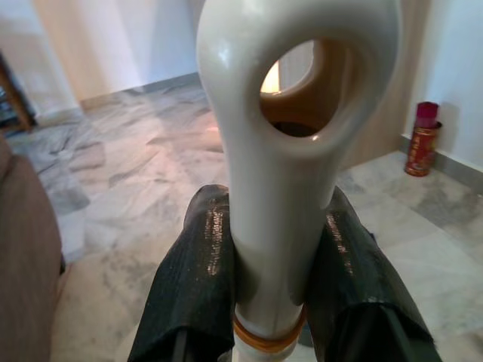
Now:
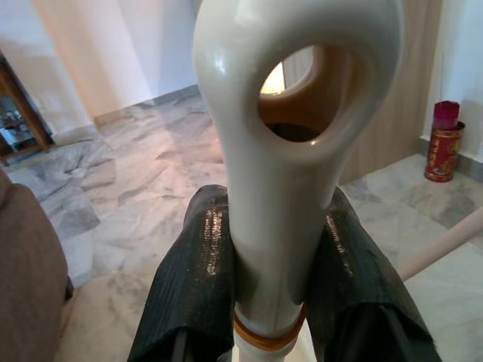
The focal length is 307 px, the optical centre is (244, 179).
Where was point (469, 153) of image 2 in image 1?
[444, 151]
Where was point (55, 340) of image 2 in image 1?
[52, 309]
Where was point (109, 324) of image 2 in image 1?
[104, 297]
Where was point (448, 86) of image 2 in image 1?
[430, 88]
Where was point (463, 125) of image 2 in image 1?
[440, 125]
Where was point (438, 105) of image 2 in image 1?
[420, 105]
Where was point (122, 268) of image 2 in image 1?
[115, 246]
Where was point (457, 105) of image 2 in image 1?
[437, 105]
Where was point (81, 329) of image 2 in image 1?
[75, 301]
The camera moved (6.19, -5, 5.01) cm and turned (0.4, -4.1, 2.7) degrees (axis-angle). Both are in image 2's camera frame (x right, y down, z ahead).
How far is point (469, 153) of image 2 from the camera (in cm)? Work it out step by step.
Match in image 1: (444, 151)
Lens distortion: small
Corrected for the turn = (444, 151) rotated by (-0.4, 4.1, -2.7) degrees = (475, 141)
Parallax in y = 141 - 153 = -12 px
Pixels from centre = 141 - 179 = -38 px
Depth = (focal length × move down - pixels from centre × move ahead) / parallax = (307 × (-5) - (-38) × 5.01) / (-12) = (-1535 - (-190.38)) / (-12) = -1344.62 / (-12) = 112.1 cm
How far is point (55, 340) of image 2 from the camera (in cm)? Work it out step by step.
Match in image 1: (52, 309)
Lens distortion: small
Corrected for the turn = (52, 309) rotated by (-0.4, 4.1, -2.7) degrees = (87, 314)
Parallax in x = 87 - 55 = 32 px
Pixels from centre = 87 - 244 = -157 px
Depth = (focal length × move right - pixels from centre × move ahead) / parallax = (307 × 6.19 - (-157) × 5.01) / 32 = (1900.33 - (-786.57)) / 32 = 2686.9 / 32 = 84.0 cm
